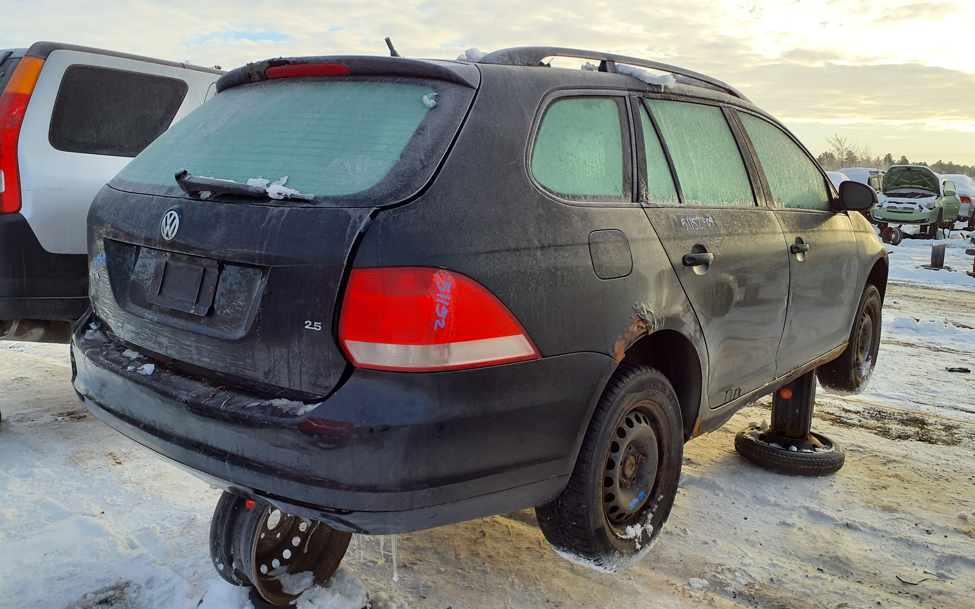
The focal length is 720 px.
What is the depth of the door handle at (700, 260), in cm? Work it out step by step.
Opposite edges: (682, 260), (714, 258)
Real size ≈ 10.2 cm
Apparent size = √((714 − 682)² + (260 − 258)²) = 32 px
Distance = focal length × real size ÷ apparent size = 720 × 10.2 ÷ 32 = 229.5 cm
